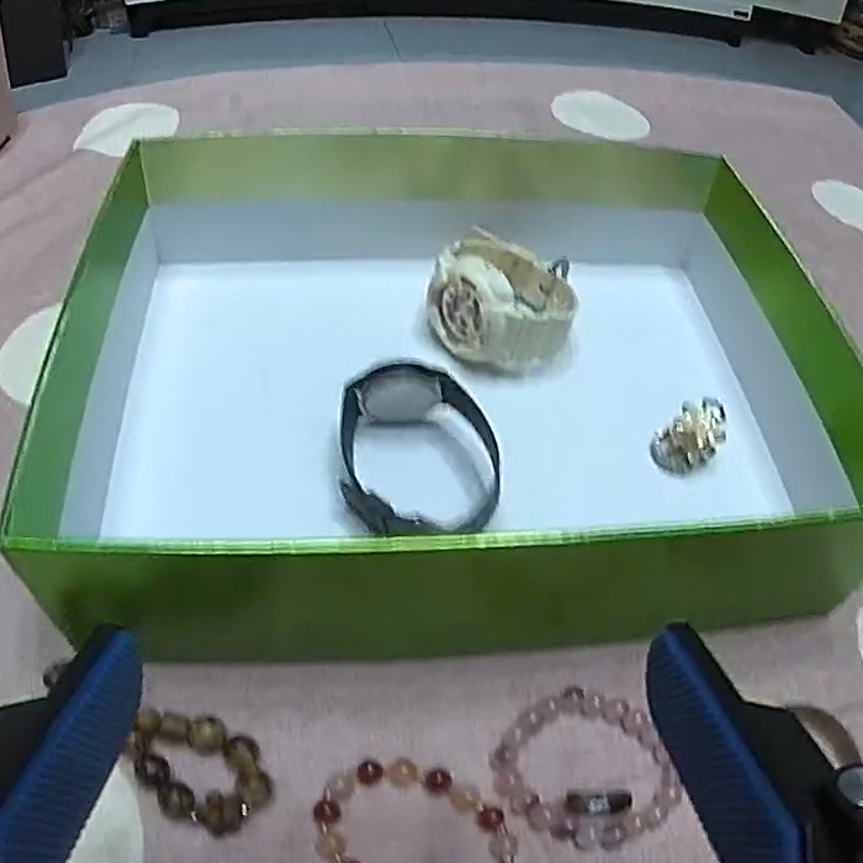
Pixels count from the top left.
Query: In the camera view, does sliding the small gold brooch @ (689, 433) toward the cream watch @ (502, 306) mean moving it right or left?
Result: left
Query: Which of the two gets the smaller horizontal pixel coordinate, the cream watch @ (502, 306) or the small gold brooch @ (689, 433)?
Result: the cream watch
